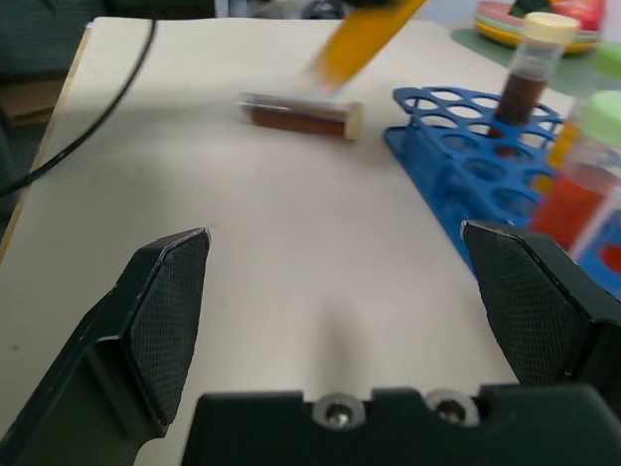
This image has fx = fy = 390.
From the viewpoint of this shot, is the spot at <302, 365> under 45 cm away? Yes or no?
Yes.

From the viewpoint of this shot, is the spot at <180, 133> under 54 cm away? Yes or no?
Yes.

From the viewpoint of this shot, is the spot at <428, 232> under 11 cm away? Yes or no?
No.

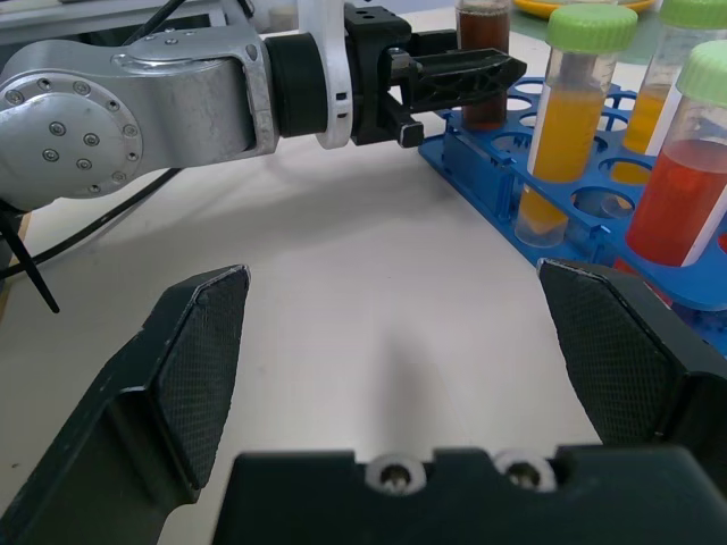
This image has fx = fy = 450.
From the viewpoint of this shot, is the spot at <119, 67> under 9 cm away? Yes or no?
No.

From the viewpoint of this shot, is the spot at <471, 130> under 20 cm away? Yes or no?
No.

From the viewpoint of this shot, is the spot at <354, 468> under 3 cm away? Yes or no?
No.

